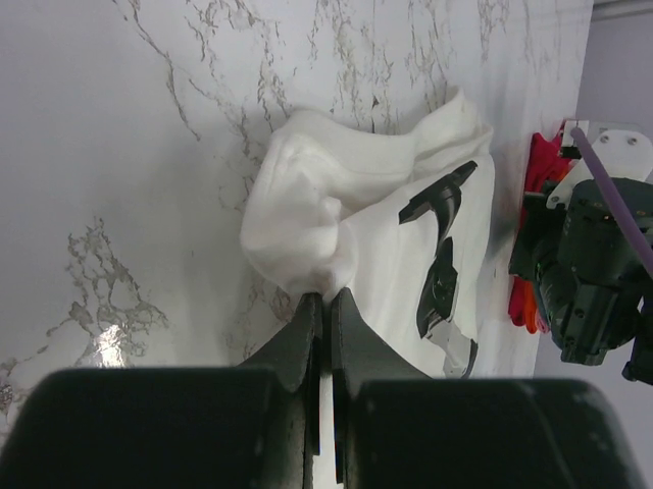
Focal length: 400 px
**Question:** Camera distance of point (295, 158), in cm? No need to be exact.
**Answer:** The depth is 17 cm.

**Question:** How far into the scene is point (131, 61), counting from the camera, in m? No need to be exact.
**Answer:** Maybe 0.13 m.

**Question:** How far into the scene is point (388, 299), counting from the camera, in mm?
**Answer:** Depth: 206 mm.

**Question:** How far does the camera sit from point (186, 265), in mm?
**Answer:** The camera is 155 mm from point (186, 265).

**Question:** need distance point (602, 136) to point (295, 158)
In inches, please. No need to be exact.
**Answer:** 11 in or so.

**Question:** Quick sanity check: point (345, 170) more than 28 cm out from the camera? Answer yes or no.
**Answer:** No.

